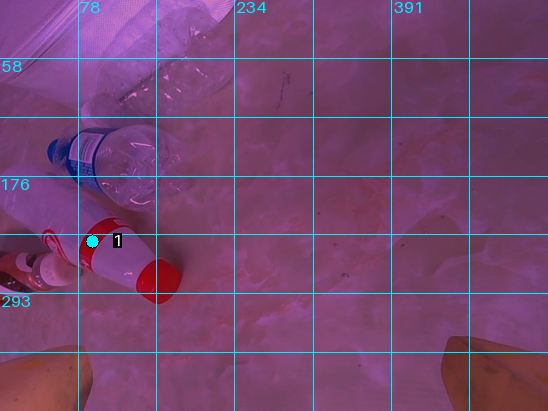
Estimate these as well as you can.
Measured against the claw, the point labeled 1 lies left.
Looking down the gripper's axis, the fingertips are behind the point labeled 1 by 17.0 cm.
